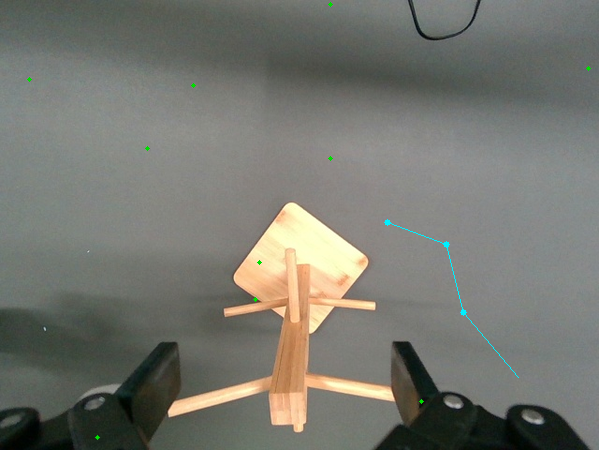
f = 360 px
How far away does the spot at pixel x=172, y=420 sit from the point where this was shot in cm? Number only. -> 64.3
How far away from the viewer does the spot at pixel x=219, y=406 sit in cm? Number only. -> 63.6
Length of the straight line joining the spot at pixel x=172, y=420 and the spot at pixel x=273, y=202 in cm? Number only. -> 43.2
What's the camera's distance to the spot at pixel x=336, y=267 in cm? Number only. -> 58.4
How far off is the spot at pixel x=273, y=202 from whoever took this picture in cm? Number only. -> 57.8
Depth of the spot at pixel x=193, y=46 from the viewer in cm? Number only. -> 54.5
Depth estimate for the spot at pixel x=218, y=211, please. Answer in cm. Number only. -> 58.2
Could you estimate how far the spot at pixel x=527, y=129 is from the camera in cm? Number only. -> 55.5
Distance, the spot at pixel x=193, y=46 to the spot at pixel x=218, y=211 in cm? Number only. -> 25.3
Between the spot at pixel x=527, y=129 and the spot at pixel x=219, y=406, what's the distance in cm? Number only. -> 68.5
